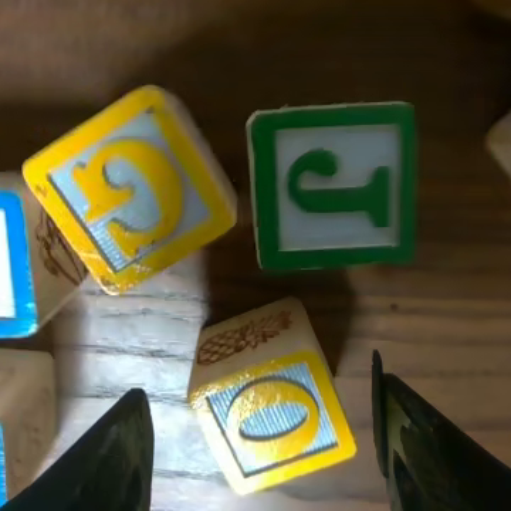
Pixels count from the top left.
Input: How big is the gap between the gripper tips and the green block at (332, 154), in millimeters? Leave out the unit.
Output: 56
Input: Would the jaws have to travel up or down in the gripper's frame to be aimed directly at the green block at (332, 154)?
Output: up
